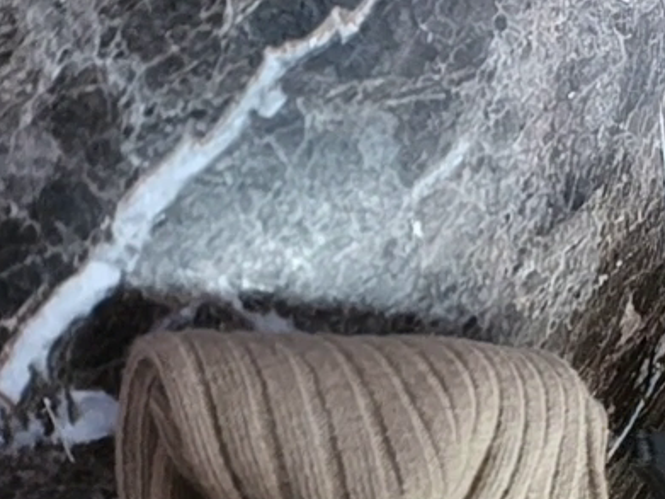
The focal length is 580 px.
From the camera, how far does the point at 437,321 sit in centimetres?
11.1

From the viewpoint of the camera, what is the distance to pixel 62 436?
0.076 metres

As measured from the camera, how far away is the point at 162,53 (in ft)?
0.235

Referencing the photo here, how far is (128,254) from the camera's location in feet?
0.249

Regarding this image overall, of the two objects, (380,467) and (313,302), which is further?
(313,302)

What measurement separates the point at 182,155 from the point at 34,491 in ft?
0.180

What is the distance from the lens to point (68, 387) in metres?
0.075

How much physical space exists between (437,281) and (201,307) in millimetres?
46

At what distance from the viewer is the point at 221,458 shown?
0.068 metres

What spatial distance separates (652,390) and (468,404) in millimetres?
141

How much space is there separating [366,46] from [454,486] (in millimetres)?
69

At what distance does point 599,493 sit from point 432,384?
0.171 ft

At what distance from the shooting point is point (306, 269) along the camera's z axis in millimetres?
92

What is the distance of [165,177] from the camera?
0.076 meters

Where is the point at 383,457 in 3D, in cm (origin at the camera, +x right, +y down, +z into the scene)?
(0.7, 2.7, 7.3)

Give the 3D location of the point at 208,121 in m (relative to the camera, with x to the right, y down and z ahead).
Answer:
(-0.017, -0.017, 0.077)

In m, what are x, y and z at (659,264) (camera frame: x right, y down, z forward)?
(0.101, 0.006, 0.162)

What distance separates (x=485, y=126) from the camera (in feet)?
0.349

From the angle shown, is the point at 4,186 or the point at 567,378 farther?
the point at 567,378

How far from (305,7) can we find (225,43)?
0.014 meters
